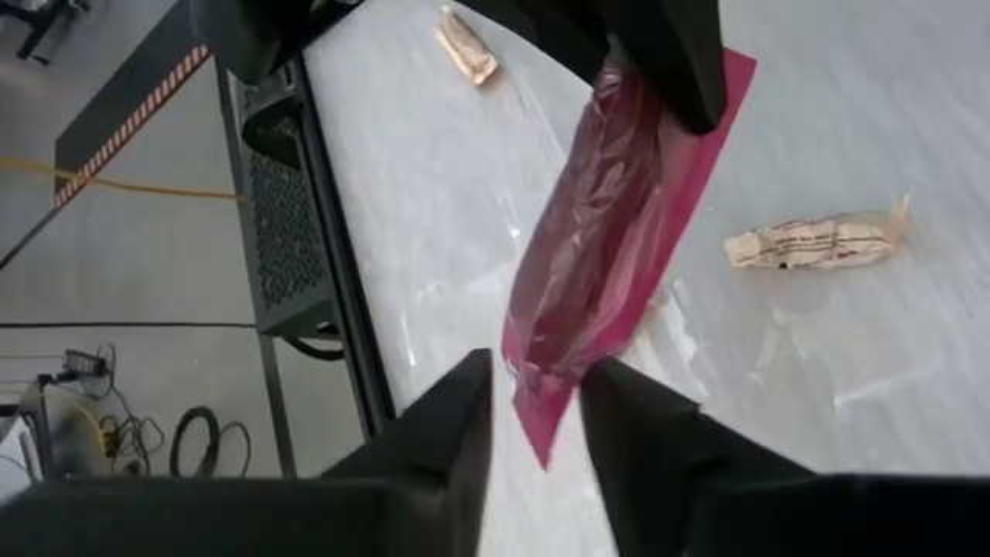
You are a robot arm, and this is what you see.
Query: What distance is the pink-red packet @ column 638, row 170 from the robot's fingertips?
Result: 4.6 centimeters
